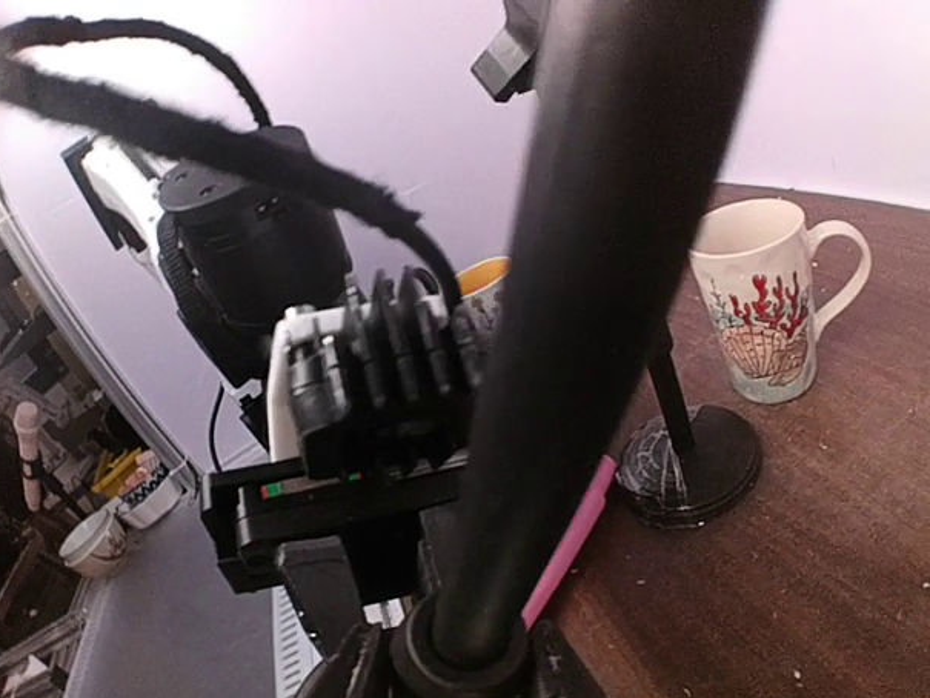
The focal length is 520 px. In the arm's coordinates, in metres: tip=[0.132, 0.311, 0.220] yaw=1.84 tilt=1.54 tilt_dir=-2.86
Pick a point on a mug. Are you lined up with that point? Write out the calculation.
Mug: at (730, 257)
Going straight down, the gripper lands: below the picture
Error right in the picture ≈ 0.172 m
Error up in the picture ≈ 0.239 m
Picture right, in the arm's axes = (cos(yaw), sin(yaw)) = (cos(1.84), sin(1.84)) = (-0.266, 0.964)
Picture up, in the arm's axes = (-sin(yaw), cos(yaw)) = (-0.964, -0.266)
Move = error right · picture right + error up · picture up = 0.172 · (-0.266, 0.964) + 0.239 · (-0.964, -0.266) = (-0.276, 0.102) m
Goal = tip + move = (0.132, 0.311) + (-0.276, 0.102) = (-0.144, 0.413) m
Distance to move = √((-0.276)² + 0.102²) = 0.294 m
Lined up (within 0.02 m)? 0.294 ≥ 0.02, so no
